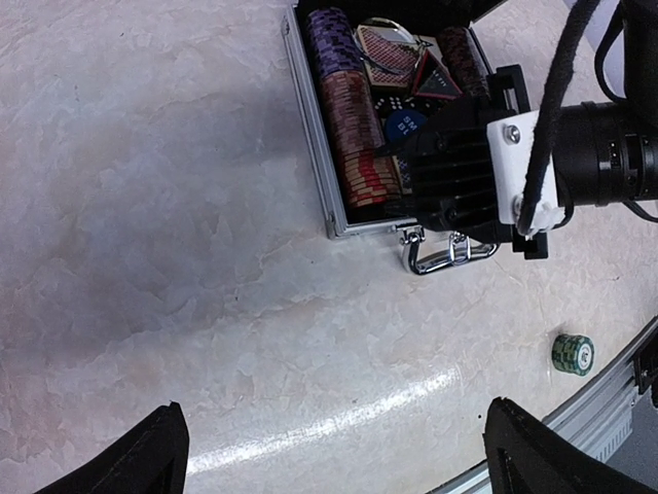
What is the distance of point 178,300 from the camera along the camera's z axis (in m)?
0.228

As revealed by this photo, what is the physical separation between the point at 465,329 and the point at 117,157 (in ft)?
1.012

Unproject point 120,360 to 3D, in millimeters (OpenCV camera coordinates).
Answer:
(-140, 75, 208)

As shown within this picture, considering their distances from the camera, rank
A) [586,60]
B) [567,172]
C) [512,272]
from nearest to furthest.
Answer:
[567,172], [512,272], [586,60]

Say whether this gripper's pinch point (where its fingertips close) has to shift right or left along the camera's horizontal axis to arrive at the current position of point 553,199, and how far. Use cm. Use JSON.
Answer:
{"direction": "right", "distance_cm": 8.6}

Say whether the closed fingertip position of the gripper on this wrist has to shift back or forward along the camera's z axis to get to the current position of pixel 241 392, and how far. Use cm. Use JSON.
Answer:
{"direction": "forward", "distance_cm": 13.5}

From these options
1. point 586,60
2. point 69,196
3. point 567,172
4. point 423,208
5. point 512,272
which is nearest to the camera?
point 423,208

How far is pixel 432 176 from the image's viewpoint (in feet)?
0.389

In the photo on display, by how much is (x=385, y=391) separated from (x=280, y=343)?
0.292ft

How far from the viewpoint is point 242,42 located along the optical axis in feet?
0.905

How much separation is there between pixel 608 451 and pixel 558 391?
173 mm

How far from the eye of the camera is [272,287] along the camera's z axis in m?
0.249

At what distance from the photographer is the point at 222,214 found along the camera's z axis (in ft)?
0.811

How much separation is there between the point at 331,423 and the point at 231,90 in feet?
0.874

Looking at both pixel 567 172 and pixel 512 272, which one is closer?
pixel 567 172

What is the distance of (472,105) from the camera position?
5.04 inches

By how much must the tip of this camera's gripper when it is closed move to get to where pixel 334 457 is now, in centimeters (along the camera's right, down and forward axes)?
(0.2, 10.4, 14.4)

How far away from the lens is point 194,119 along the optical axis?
0.252 m

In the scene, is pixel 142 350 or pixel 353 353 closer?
pixel 142 350

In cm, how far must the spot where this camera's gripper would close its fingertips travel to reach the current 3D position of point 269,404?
15.6

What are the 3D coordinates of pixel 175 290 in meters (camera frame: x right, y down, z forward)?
(-0.104, 0.029, 0.228)

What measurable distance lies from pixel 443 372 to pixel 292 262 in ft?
0.499

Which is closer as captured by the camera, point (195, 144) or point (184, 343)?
point (184, 343)

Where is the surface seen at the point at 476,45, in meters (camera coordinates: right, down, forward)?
(0.151, -0.207, 0.313)

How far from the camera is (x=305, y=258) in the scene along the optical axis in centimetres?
26.0

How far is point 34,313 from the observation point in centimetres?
19.2

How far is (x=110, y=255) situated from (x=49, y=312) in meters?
0.062
